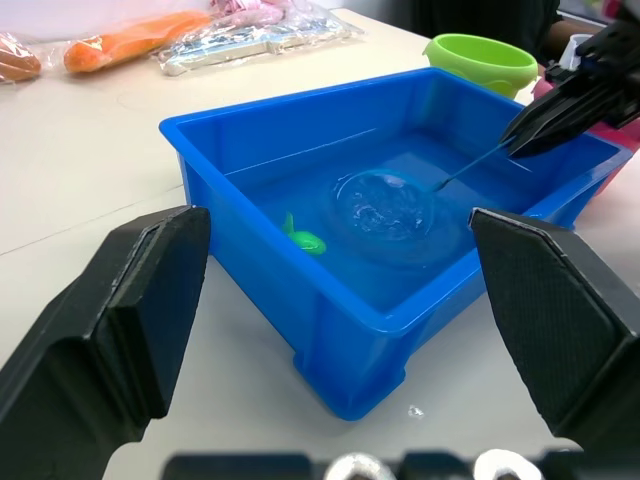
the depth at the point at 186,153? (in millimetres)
210 millimetres
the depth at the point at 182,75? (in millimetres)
488 millimetres
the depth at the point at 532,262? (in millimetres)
73 millimetres
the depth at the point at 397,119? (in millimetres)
367 millimetres
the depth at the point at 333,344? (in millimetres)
169 millimetres
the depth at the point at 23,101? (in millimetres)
407 millimetres
